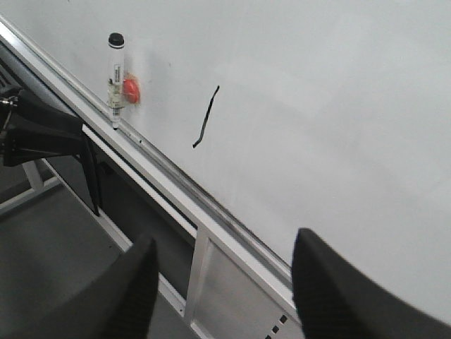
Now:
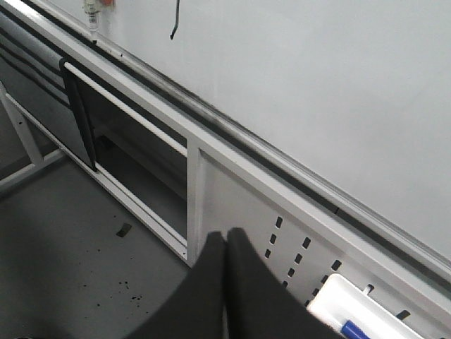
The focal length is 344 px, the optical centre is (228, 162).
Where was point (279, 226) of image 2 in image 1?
[283, 322]
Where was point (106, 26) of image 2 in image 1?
[128, 114]
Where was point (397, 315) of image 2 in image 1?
out of view
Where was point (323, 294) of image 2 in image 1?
out of view
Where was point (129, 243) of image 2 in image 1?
hidden
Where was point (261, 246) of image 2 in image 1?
[262, 333]
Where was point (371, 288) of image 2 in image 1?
out of view
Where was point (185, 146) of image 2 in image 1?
[195, 228]
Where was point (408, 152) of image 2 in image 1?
hidden
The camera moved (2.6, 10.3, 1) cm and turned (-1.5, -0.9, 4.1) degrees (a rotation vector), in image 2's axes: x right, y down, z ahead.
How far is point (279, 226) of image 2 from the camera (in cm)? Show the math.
In image 1: (283, 322)
Lens distortion: small
With the camera's turn undone = (283, 322) rotated by (1.5, 0.9, -4.1) degrees = (299, 307)
Shift in y = 307 - 226 = 81 px
Pixels from centre = 307 - 162 = 145 px
Depth = (focal length · move down - pixels from centre · move ahead) / shift = (344 · 10.3 - 145 · 1) / 81 = (3543.2 - 145) / 81 = 3398.2 / 81 = 42.0 cm
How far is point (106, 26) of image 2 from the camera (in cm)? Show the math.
In image 1: (128, 114)
Lens distortion: small
With the camera's turn undone = (128, 114) rotated by (1.5, 0.9, -4.1) degrees = (130, 112)
Shift in y = 112 - 26 = 86 px
Pixels from centre = 112 - 162 = -50 px
Depth = (focal length · move down - pixels from centre · move ahead) / shift = (344 · 10.3 - (-50) · 1) / 86 = (3543.2 - (-50)) / 86 = 3593.2 / 86 = 41.8 cm
